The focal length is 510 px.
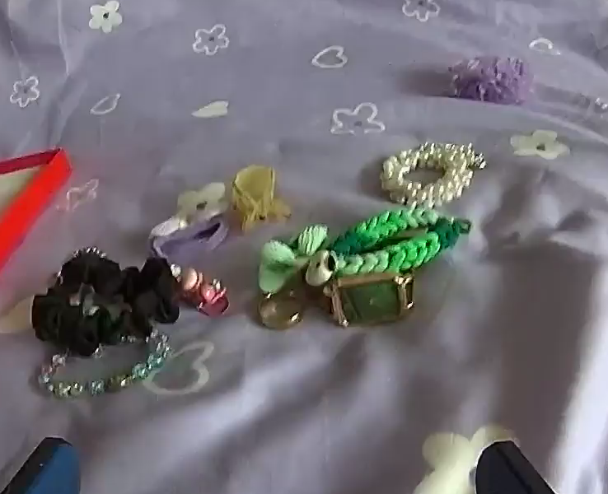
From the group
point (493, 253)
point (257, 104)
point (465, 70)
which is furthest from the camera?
point (257, 104)

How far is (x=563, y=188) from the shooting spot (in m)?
0.283

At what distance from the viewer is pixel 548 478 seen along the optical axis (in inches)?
5.46

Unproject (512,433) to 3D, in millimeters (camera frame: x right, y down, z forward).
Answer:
(74, 63, 157)

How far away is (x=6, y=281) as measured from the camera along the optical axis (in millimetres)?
328

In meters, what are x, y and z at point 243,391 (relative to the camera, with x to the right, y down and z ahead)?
(-0.025, 0.059, 0.202)

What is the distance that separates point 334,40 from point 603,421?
478mm

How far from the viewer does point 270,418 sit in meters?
0.189

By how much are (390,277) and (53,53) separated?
543 mm

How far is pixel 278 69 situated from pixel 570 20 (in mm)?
352

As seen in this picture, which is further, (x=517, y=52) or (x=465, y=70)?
(x=517, y=52)

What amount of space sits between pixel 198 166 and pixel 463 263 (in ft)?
0.732

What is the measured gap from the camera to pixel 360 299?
0.234 m

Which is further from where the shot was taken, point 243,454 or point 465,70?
point 465,70

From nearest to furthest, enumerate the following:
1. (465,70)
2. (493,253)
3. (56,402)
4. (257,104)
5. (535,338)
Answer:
(535,338)
(56,402)
(493,253)
(465,70)
(257,104)

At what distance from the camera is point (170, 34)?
560 mm

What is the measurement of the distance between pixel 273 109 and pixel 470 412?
33.6 cm

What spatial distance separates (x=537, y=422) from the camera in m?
0.158

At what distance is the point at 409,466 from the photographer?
0.155 metres

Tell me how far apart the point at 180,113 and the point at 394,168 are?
24.1 centimetres

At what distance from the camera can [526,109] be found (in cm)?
38.9

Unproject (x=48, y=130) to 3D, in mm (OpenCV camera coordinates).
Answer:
(-291, -141, 522)

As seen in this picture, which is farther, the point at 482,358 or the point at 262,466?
the point at 482,358
